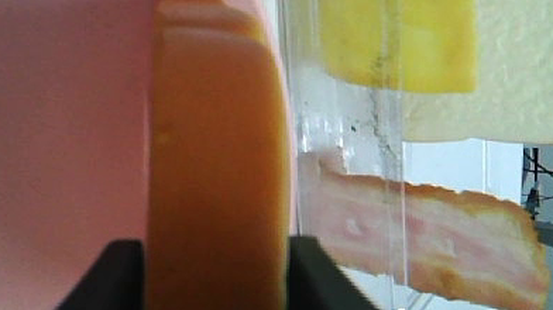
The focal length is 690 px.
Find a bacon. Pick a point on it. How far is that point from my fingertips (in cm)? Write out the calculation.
Where the fingertips would meet: pixel (207, 287), depth ≈ 12.1 cm
Bacon: pixel (474, 248), depth ≈ 24.9 cm
Ahead = object depth − fingertip depth = 24.9 − 12.1 = 12.8 cm
Right of the fingertips ≈ 9.5 cm
Down from the fingertips ≈ 2.0 cm
Straight-line distance = √(ahead² + right² + down²) = √(12.8² + 9.5² + 2.0²) = 16.1 cm
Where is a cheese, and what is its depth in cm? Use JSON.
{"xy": [418, 0], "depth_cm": 24.1}
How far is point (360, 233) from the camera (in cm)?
28.3
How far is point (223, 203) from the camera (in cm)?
9.0
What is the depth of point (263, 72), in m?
0.097
